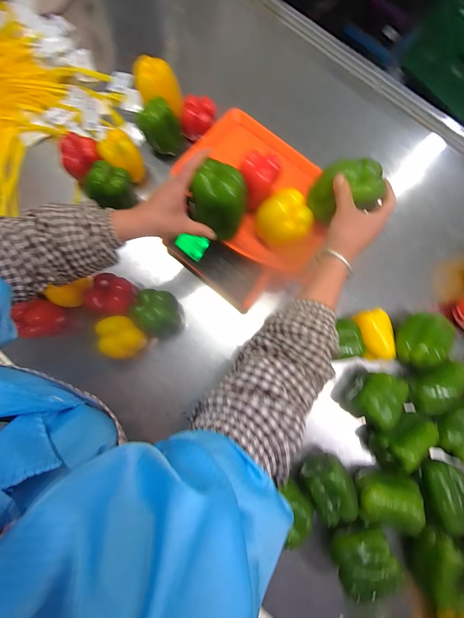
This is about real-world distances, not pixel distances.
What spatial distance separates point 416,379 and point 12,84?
1038 millimetres

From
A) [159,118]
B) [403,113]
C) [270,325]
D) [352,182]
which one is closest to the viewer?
[270,325]

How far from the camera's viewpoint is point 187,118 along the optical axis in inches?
22.36

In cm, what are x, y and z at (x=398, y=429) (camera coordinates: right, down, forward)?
(30.3, 22.0, 48.7)

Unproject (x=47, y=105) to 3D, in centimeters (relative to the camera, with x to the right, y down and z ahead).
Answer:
(-41.1, -45.5, 59.6)

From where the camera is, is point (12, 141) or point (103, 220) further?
point (12, 141)

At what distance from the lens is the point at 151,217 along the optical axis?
381 millimetres

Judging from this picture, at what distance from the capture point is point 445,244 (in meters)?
0.653

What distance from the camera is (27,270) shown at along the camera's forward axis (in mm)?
340

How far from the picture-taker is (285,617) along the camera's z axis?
20.25 inches

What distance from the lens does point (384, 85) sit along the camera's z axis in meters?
0.638

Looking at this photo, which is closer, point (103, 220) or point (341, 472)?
point (103, 220)

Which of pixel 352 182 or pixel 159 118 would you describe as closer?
pixel 352 182

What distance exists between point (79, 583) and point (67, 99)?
2.684 feet

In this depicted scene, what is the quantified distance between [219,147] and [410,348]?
0.521 m

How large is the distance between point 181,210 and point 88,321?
13.35 inches

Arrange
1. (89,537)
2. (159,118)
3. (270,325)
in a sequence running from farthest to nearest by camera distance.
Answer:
(159,118) → (270,325) → (89,537)

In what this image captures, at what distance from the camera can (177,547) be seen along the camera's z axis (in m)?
0.144

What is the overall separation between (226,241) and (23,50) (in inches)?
26.12

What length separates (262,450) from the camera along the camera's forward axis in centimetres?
23.9

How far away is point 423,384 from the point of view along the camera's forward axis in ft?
1.644

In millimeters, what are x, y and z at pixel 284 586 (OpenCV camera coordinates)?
(108, 565, 543)

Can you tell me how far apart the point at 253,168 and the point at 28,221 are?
308 millimetres
